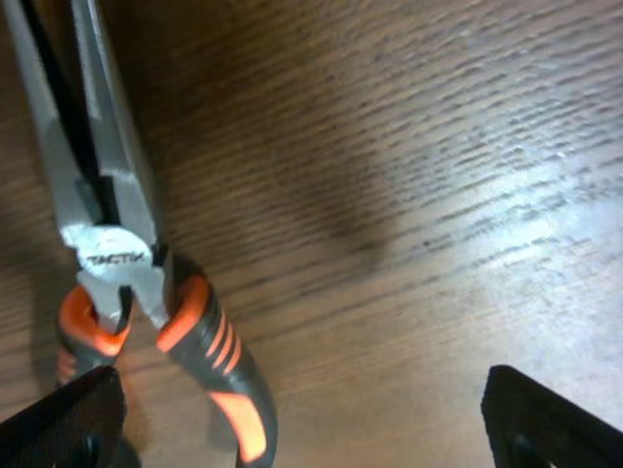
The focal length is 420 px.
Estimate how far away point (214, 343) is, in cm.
10.7
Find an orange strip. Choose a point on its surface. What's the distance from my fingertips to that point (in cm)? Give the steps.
Where the fingertips would meet: pixel (296, 387), depth ≈ 9.5 cm
Orange strip: pixel (178, 326), depth ≈ 10.1 cm
Forward = object depth − fingertip depth = 10.1 − 9.5 = 0.6 cm
Right of the fingertips ≈ -2.8 cm
Down from the fingertips ≈ -1.2 cm
Total distance = √(forward² + right² + down²) = √(0.6² + (-2.8)² + (-1.2)²) = 3.1 cm
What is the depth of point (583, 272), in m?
0.120
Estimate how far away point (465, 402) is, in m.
0.150
